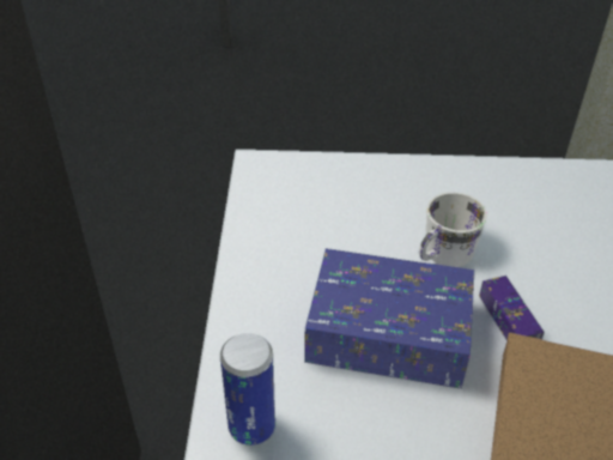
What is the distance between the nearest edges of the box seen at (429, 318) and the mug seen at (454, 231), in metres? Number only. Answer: 0.040
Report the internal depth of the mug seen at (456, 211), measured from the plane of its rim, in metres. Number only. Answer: 0.064
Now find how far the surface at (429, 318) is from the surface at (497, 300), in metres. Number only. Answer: 0.116
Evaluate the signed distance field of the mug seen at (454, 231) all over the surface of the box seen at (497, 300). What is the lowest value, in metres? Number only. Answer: 0.052
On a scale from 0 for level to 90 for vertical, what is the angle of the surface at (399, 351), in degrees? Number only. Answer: 90
